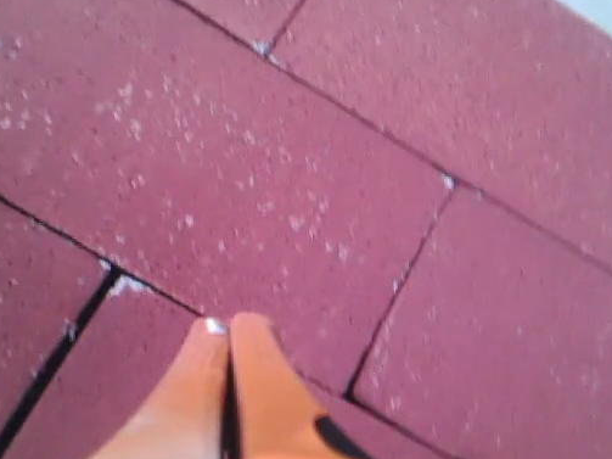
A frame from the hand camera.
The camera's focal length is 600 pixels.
hand lateral shift for the brick joint at pixel (153, 289) - Left: 33mm
axial distance tip to the brick joint at pixel (153, 289) - 124mm
